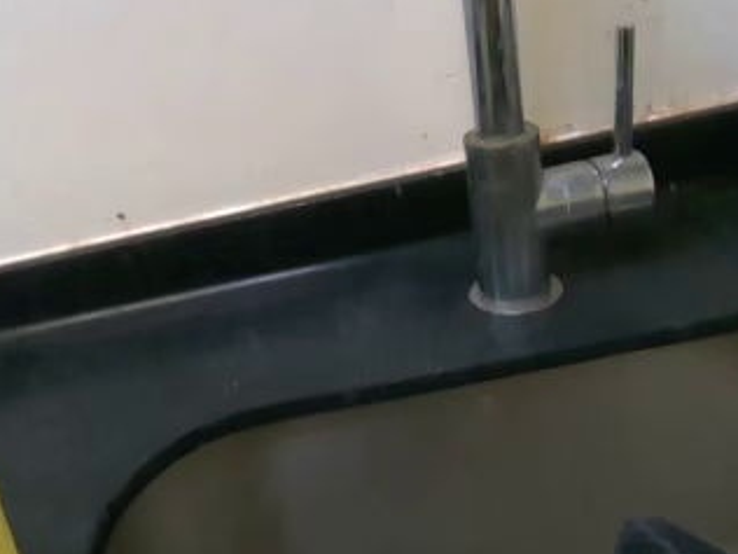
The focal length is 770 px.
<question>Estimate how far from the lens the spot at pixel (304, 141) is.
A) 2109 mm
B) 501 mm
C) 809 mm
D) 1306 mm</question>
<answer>B) 501 mm</answer>
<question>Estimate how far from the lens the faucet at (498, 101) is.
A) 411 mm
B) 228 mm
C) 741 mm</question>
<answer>A) 411 mm</answer>
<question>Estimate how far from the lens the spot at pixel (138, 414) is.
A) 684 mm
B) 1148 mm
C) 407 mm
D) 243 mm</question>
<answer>C) 407 mm</answer>
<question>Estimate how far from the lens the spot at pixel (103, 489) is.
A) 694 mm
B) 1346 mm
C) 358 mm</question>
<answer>C) 358 mm</answer>
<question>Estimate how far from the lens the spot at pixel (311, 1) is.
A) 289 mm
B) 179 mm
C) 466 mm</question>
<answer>C) 466 mm</answer>
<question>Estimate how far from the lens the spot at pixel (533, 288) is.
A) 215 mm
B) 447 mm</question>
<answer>B) 447 mm</answer>
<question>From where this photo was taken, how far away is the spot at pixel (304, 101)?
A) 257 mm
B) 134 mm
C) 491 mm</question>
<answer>C) 491 mm</answer>
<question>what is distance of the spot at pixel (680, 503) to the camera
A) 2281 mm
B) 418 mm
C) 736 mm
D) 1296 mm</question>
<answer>B) 418 mm</answer>
